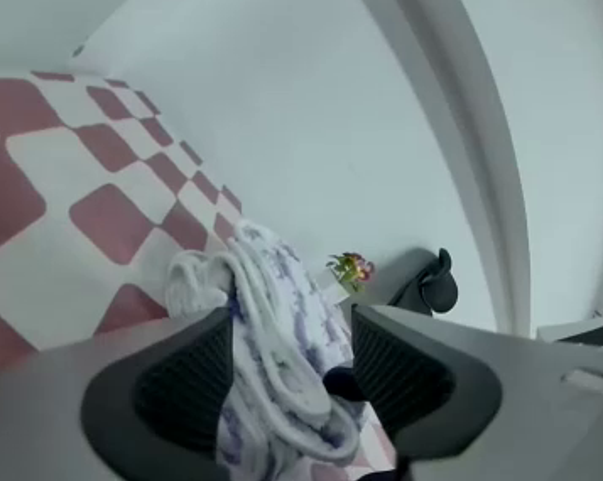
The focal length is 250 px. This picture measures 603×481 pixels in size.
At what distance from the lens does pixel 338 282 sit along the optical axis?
633 millimetres

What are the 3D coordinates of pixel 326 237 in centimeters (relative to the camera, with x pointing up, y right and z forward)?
(0.9, 7.7, 78.3)

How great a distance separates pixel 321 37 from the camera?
0.50m

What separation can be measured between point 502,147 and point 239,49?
83.5 cm

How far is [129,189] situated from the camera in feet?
0.78

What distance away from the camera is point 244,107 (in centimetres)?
54.7

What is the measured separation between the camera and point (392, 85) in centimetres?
59.7

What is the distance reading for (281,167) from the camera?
2.116 ft

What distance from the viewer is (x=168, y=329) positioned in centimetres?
9.3

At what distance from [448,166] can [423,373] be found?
878 mm

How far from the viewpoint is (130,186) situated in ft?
0.80

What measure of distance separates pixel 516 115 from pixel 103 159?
947 millimetres

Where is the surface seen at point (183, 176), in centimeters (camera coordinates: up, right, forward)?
(10.1, -19.7, 38.8)

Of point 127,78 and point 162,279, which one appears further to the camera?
point 127,78

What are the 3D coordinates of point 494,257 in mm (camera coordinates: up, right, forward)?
(-119, 922, 1084)

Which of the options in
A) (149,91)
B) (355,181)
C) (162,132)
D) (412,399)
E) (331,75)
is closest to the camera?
(412,399)

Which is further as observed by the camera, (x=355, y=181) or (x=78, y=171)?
(x=355, y=181)

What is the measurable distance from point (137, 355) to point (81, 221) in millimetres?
155

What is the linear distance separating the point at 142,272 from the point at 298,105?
1.772 feet

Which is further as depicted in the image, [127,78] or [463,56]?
[463,56]

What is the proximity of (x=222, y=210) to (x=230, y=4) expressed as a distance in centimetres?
48.5

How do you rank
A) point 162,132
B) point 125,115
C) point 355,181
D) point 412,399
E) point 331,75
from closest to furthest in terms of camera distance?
point 412,399, point 125,115, point 162,132, point 331,75, point 355,181

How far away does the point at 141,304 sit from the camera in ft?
0.58
